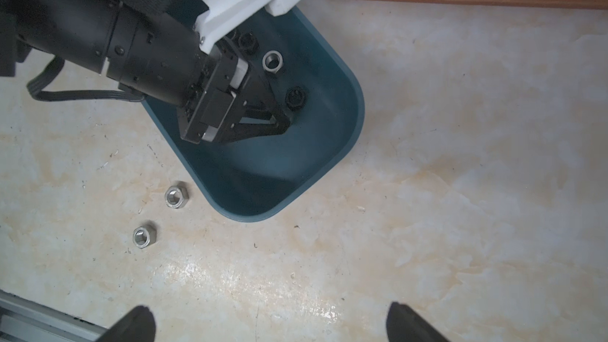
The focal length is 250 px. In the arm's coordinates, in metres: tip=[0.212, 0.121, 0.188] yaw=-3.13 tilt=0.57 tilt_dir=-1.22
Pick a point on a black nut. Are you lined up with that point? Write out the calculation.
Black nut: at (297, 95)
Going straight down, the gripper lands at: (306, 230)
Gap right in the image ≈ -0.009 m
Gap up in the image ≈ 0.136 m
Image right, in the arm's axes = (cos(yaw), sin(yaw)) = (cos(-3.13), sin(-3.13)) = (-1.000, -0.012)
Image up, in the arm's axes = (-sin(yaw), cos(yaw)) = (0.012, -1.000)
Move = gap right · image right + gap up · image up = -0.009 · (-1.000, -0.012) + 0.136 · (0.012, -1.000) = (0.011, -0.136) m
New position = tip + move = (0.212, 0.121) + (0.011, -0.136) = (0.223, -0.015) m
Length of the move = √(0.011² + (-0.136)²) = 0.136 m
Lined up (within 0.02 m)? 0.136 ≥ 0.02, so no
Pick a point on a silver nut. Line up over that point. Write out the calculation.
Silver nut: at (177, 195)
Going straight down, the gripper lands at: (306, 230)
Gap right in the image ≈ -0.158 m
Gap up in the image ≈ 0.033 m
Image right, in the arm's axes = (cos(yaw), sin(yaw)) = (cos(-3.13), sin(-3.13)) = (-1.000, -0.012)
Image up, in the arm's axes = (-sin(yaw), cos(yaw)) = (0.012, -1.000)
Move = gap right · image right + gap up · image up = -0.158 · (-1.000, -0.012) + 0.033 · (0.012, -1.000) = (0.158, -0.031) m
New position = tip + move = (0.212, 0.121) + (0.158, -0.031) = (0.370, 0.090) m
Length of the move = √(0.158² + (-0.031)²) = 0.161 m
Already lined up (within 0.02 m)? 0.161 ≥ 0.02, so no
